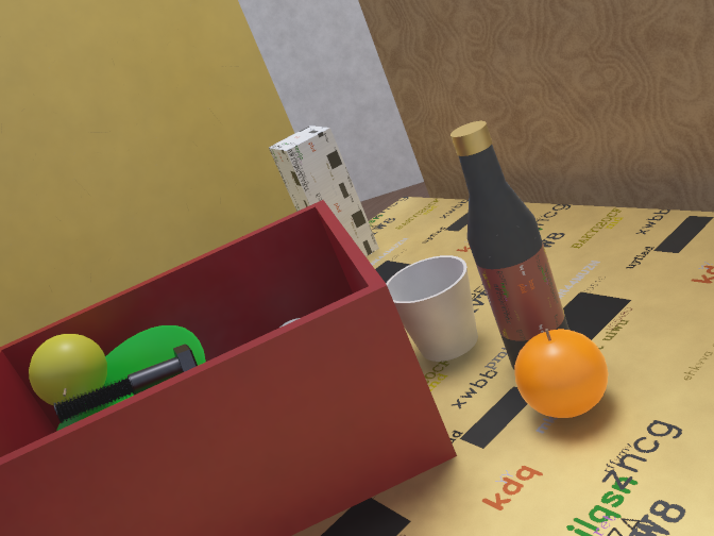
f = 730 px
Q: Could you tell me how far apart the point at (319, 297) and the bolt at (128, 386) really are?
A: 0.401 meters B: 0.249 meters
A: B: 0.249 meters
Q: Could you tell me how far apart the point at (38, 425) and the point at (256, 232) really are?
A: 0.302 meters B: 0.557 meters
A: A: 0.302 meters
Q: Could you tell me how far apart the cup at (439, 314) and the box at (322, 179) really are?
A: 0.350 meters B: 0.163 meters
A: A: 0.350 meters
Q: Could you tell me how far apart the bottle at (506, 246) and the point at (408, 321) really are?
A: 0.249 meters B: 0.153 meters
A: B: 0.153 meters
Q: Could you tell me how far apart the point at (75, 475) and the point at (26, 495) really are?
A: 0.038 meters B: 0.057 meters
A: A: 0.038 meters
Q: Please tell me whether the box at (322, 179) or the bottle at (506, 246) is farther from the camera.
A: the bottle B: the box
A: B: the box
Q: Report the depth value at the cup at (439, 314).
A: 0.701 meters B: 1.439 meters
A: A: 0.701 meters
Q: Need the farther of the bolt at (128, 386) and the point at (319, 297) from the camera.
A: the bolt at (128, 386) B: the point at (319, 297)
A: B: the point at (319, 297)
